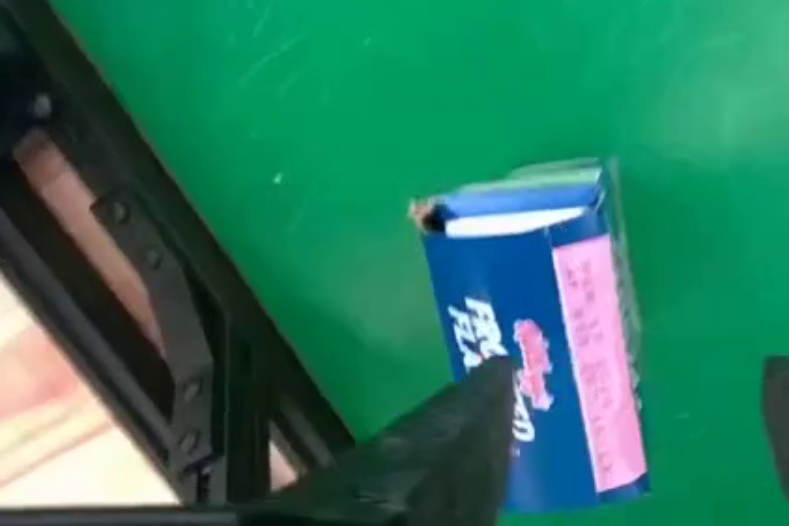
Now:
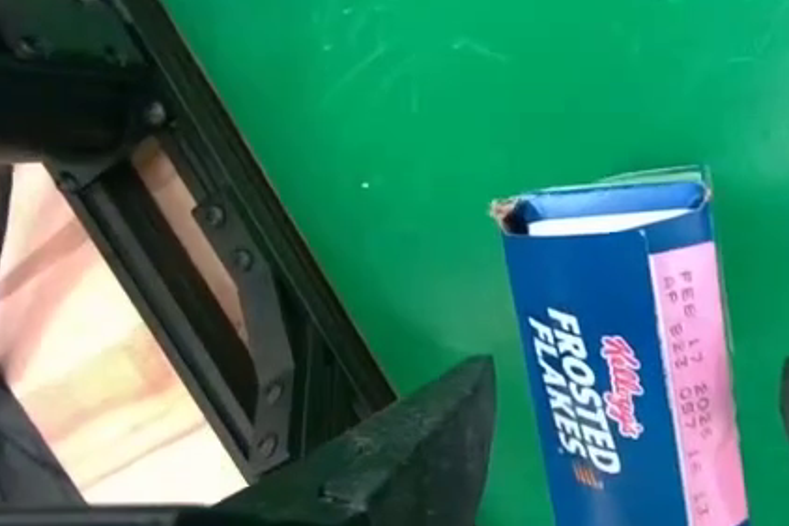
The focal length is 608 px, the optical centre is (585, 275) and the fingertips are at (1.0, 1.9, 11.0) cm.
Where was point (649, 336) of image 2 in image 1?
[556, 320]
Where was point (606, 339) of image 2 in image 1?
[518, 323]
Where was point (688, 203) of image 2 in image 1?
[587, 201]
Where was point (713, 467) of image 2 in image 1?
[614, 429]
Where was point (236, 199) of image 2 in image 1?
[139, 195]
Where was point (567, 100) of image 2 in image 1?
[475, 95]
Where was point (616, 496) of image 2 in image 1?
[531, 461]
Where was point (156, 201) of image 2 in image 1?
[43, 197]
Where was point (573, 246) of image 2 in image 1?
[486, 244]
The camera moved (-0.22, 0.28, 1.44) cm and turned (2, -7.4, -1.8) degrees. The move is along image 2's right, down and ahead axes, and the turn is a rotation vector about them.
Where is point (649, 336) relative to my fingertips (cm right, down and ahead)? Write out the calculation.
Match in image 1: (556, 320)
Lens distortion: small, but there's too little parallax to triangulate reliably
Depth by eye ≈ 10.9 cm
Right of the camera = (x - centre x) * depth / focal length = (649 - 585) * 10.9 / 608 = 1.1 cm
Down from the camera = (y - centre y) * depth / focal length = (336 - 275) * 10.9 / 608 = 1.1 cm
From the fingertips = (right, down, depth) - fingertips = (1.1, 1.1, 10.9) - (1.0, 1.9, 11.0) = (0.1, -0.8, -0.1) cm
Between the fingers? yes
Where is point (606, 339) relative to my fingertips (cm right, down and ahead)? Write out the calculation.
Match in image 1: (518, 323)
Lens distortion: small, but there's too little parallax to triangulate reliably
Depth by eye ≈ 11.0 cm
Right of the camera = (x - centre x) * depth / focal length = (606 - 585) * 11.0 / 608 = 0.4 cm
Down from the camera = (y - centre y) * depth / focal length = (339 - 275) * 11.0 / 608 = 1.2 cm
From the fingertips = (right, down, depth) - fingertips = (0.4, 1.2, 11.0) - (1.0, 1.9, 11.0) = (-0.6, -0.7, 0.0) cm
Between the fingers? yes
